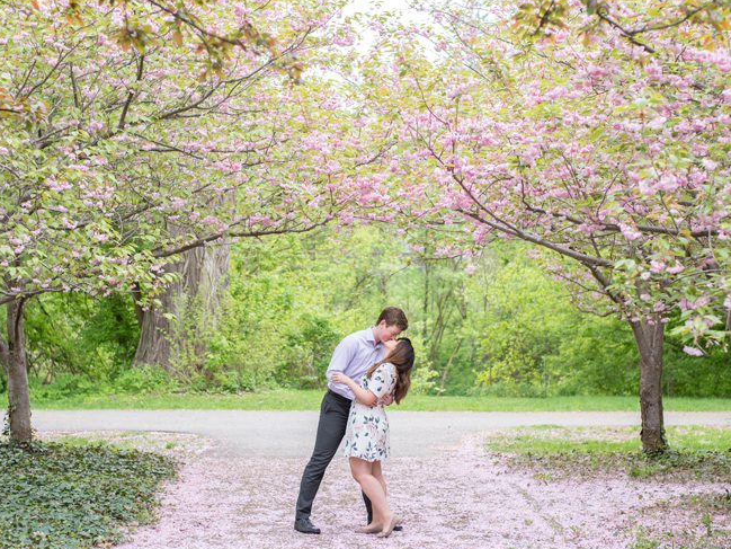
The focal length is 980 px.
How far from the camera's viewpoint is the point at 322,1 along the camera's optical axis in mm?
10420

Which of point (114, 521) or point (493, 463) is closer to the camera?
point (114, 521)

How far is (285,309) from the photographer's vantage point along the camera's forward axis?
27.0 m

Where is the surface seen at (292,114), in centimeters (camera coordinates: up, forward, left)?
(178, 1083, 81)

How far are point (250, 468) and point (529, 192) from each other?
5.19 m

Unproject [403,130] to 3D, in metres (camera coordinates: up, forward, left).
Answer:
(1.34, 9.09, -0.36)

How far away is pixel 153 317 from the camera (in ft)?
76.6

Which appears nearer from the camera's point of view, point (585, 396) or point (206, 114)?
point (206, 114)

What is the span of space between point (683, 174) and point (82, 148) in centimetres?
500

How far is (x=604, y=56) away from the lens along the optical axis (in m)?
7.55

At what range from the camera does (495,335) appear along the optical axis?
28191mm

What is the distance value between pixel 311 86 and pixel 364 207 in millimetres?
1778

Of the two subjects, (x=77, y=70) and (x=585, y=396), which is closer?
(x=77, y=70)

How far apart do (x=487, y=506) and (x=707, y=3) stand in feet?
17.7

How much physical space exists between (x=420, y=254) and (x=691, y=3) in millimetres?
5143

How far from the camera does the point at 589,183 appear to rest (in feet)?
26.0

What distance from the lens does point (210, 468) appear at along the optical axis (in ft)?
37.8

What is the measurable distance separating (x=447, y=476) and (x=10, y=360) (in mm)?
5134

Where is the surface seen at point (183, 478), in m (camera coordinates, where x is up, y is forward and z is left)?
(-2.21, 10.64, 1.98)

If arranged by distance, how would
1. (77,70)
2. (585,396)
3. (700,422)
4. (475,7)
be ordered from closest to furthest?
1. (77,70)
2. (475,7)
3. (700,422)
4. (585,396)

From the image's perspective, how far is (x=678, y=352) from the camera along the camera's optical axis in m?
24.5

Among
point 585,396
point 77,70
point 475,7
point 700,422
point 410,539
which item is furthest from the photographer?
point 585,396

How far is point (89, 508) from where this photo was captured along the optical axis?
8044 millimetres
